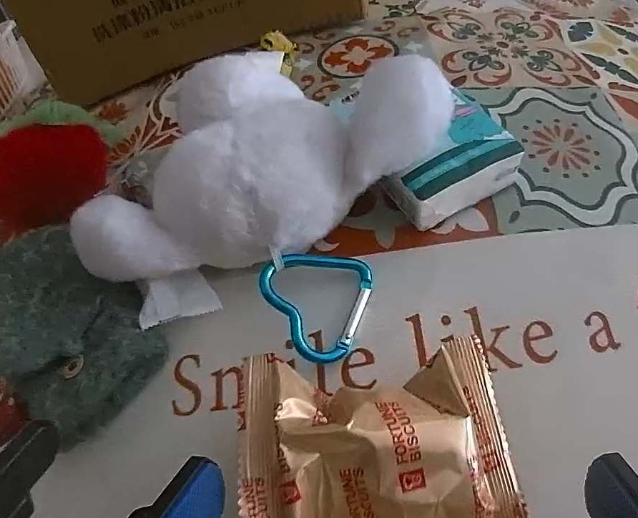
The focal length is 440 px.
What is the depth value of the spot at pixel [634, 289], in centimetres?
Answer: The depth is 14.3 centimetres.
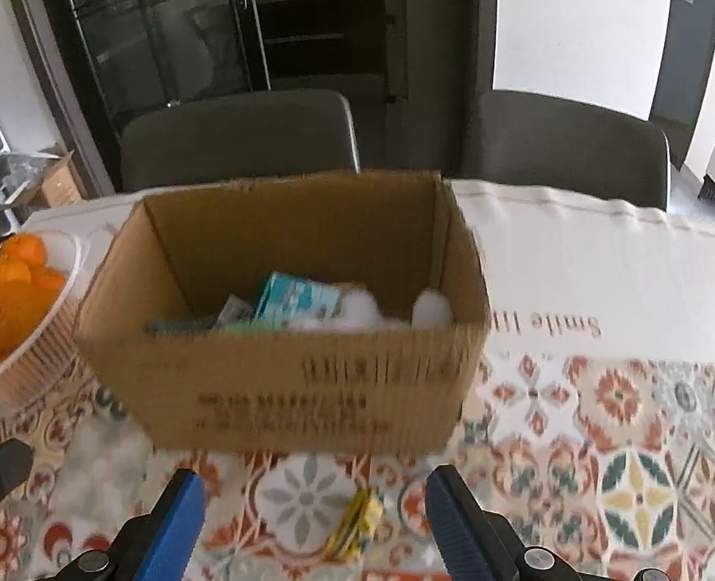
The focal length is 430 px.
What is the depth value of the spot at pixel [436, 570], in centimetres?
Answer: The depth is 24.7 centimetres.
